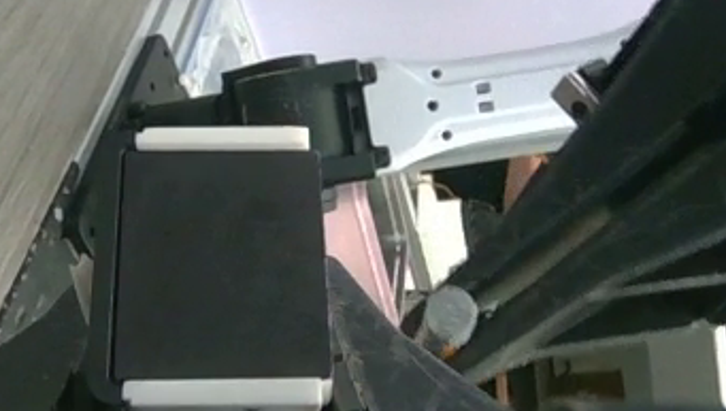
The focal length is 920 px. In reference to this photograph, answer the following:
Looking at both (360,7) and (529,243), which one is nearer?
(529,243)

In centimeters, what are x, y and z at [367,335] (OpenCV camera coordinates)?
(0.0, 1.4, 10.3)

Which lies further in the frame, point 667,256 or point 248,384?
point 667,256

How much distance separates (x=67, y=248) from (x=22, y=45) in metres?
0.108

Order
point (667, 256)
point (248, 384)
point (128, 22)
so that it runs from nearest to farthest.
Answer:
point (248, 384) → point (667, 256) → point (128, 22)

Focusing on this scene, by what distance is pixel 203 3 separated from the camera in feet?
2.405

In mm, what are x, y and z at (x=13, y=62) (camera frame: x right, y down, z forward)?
(-177, -72, 443)

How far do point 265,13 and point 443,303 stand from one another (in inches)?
26.44

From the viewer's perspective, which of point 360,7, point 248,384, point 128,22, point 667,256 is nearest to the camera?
point 248,384

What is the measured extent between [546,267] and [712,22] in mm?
60

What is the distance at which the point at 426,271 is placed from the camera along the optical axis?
1.541 m

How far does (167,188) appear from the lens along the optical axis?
0.302 ft

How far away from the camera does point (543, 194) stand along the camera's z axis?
8.08 inches

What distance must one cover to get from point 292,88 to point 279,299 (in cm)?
41.6

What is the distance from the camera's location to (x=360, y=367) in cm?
9.3

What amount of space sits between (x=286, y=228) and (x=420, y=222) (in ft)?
4.877

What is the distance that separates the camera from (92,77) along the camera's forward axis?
528 mm

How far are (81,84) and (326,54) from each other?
1.252 feet

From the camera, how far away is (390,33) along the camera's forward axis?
33.35 inches

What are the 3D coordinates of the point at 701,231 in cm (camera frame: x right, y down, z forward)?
(6.6, 0.5, 19.5)

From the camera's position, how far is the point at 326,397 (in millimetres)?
87

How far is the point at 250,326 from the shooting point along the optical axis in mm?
87
